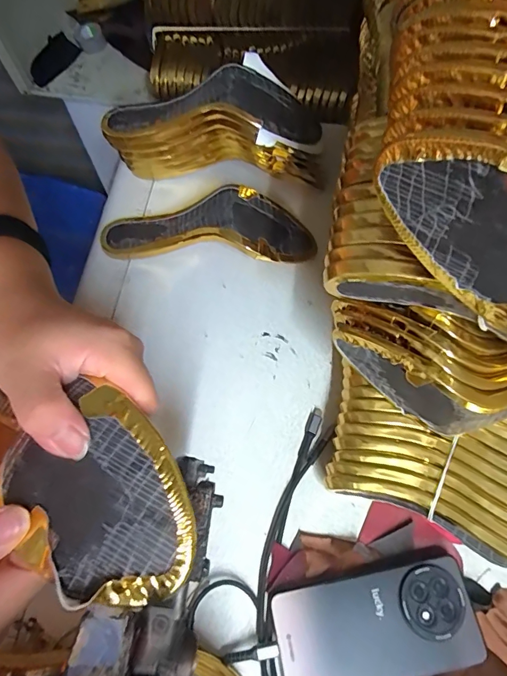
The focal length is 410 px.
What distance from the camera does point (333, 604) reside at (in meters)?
0.34

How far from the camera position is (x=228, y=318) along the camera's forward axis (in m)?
0.46

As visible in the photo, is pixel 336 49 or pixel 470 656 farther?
pixel 336 49

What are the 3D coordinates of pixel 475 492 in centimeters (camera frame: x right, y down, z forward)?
(17.6, 12.2, 32.6)

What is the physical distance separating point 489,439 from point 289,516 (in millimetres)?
186

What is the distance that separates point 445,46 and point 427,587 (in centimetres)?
38.0

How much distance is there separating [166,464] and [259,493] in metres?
0.20

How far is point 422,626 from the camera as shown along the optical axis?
33.1cm

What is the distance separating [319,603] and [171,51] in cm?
70.7

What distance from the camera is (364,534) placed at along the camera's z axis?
37.5 cm

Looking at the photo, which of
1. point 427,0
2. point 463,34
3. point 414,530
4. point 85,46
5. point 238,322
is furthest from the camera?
point 85,46

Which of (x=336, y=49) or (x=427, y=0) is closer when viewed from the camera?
(x=427, y=0)

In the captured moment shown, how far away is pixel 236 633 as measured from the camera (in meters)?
0.35

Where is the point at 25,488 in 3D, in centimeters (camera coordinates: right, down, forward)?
(-11.5, 7.7, 20.9)

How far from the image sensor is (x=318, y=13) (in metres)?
0.60

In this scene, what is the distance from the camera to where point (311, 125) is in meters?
0.46

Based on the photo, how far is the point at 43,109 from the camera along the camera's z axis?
100.3cm

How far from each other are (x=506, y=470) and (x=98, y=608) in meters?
0.30

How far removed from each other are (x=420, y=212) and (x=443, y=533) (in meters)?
0.31

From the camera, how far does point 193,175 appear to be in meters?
0.53

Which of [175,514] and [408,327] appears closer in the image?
[175,514]

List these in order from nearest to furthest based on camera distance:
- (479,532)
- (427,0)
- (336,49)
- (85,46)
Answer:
(427,0) < (479,532) < (336,49) < (85,46)

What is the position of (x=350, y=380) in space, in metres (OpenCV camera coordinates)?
(0.092, 0.040, 0.390)
